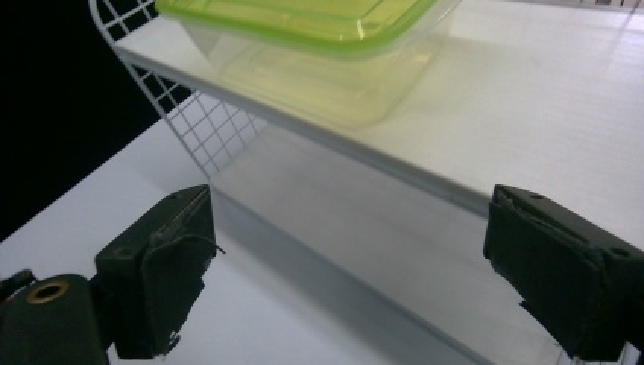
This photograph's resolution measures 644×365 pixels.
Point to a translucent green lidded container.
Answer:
(304,52)

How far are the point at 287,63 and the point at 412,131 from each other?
0.254ft

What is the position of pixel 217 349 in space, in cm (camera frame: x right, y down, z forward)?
(-9.7, 15.6, 30.7)

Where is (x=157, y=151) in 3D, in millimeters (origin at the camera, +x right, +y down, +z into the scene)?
(-250, -47, 500)

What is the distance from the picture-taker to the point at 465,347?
0.852 ft

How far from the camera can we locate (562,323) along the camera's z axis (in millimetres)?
69

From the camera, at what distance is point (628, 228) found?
0.359 ft

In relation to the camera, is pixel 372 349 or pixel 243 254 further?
pixel 243 254

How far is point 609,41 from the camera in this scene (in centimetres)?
16.4

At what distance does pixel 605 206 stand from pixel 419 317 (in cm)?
19.4

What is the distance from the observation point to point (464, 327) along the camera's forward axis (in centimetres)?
26.5

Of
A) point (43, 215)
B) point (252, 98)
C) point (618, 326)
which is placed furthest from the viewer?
point (43, 215)

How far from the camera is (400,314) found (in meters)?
0.295

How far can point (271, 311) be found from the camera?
31.9 centimetres

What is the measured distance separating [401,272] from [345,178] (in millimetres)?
125

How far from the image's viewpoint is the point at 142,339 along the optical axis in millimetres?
68

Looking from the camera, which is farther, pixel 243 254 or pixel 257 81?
pixel 243 254

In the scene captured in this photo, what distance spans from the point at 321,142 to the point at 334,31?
0.062m
